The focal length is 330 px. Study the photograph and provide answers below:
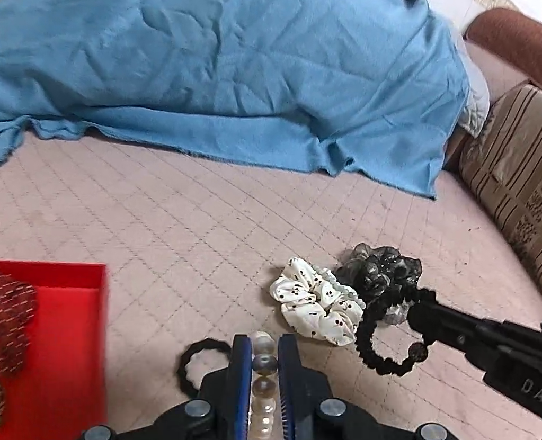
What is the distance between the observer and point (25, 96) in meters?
0.365

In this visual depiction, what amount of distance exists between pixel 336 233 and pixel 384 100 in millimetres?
299

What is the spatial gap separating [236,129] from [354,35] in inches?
9.83

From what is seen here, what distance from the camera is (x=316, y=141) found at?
0.557 m

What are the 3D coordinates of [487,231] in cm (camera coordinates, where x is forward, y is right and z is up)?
(57.8, 45.6, -1.0)

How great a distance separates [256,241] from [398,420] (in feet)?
0.792

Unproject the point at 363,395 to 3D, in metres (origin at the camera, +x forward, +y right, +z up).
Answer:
(0.258, 0.086, -0.158)

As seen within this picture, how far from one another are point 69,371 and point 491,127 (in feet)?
2.867

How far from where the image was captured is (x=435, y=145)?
585 mm

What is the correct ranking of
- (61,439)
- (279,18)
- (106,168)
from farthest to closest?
(279,18) → (106,168) → (61,439)

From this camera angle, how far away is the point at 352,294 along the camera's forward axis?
1.003ft

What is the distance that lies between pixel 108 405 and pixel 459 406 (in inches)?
13.51

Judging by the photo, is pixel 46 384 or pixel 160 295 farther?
pixel 160 295

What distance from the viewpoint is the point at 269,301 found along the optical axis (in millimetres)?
310

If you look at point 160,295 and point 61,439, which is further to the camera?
point 160,295

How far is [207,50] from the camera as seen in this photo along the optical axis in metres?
0.422

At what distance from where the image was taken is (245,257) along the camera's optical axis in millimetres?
342

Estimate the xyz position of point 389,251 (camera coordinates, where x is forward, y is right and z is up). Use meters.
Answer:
(0.358, 0.137, -0.034)

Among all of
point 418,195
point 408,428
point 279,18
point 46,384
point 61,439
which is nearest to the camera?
point 61,439

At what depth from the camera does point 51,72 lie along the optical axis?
0.358 metres

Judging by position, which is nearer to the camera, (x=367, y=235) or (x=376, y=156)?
(x=367, y=235)

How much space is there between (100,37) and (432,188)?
2.121 feet

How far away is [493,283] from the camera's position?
45.0 cm
